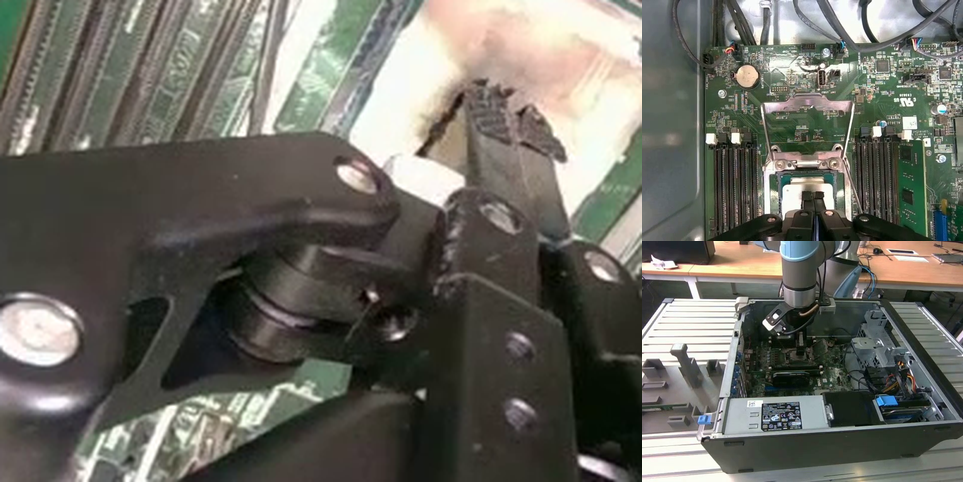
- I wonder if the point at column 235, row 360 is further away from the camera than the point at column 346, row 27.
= no
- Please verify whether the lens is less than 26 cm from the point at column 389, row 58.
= yes
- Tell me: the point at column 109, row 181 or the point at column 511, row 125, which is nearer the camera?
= point at column 109, row 181
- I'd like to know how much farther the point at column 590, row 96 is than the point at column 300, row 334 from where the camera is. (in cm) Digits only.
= 4.3
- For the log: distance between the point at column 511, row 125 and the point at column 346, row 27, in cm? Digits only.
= 3.3
